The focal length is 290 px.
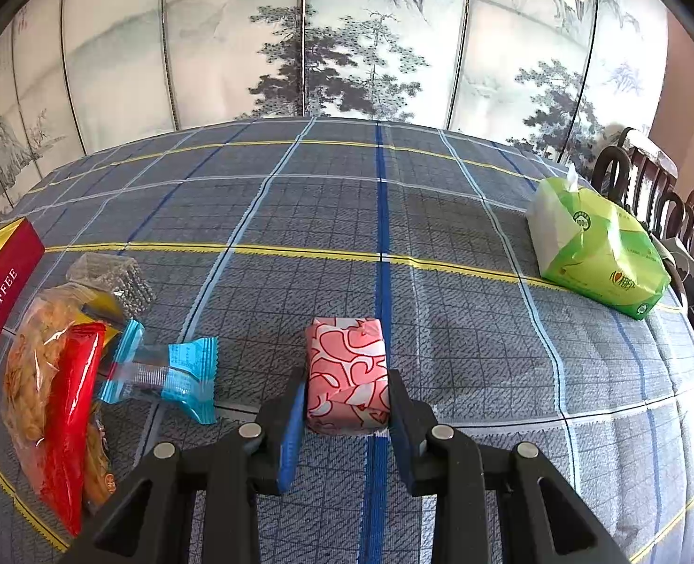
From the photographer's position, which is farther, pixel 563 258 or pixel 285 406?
pixel 563 258

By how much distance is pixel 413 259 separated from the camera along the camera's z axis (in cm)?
18.5

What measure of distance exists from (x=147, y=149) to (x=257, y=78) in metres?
0.542

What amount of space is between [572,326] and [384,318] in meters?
0.136

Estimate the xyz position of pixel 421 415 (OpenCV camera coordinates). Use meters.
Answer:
(0.023, 0.041, 0.081)

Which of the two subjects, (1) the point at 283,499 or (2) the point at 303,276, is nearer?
(1) the point at 283,499

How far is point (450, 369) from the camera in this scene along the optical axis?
0.131m

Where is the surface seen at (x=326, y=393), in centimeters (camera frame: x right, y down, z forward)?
(-0.8, 4.0, 9.9)

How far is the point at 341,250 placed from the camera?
188mm

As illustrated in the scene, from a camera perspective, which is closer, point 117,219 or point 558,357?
point 558,357

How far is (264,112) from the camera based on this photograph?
0.797 m

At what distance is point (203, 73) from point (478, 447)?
3.581ft

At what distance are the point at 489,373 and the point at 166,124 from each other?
118.9cm

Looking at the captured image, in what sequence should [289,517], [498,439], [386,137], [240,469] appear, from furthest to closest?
1. [386,137]
2. [498,439]
3. [289,517]
4. [240,469]

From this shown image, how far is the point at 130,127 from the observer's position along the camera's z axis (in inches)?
29.96

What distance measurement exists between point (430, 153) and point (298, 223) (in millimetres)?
226

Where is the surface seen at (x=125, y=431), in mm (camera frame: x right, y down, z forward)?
(-108, 70, 95)

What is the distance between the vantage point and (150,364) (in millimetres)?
99

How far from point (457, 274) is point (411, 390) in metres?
0.088

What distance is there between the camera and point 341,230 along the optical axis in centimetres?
20.4

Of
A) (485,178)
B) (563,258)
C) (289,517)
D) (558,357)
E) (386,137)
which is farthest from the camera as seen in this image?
(386,137)

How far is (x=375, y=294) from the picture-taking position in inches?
6.40

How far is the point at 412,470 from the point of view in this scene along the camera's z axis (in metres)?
0.061
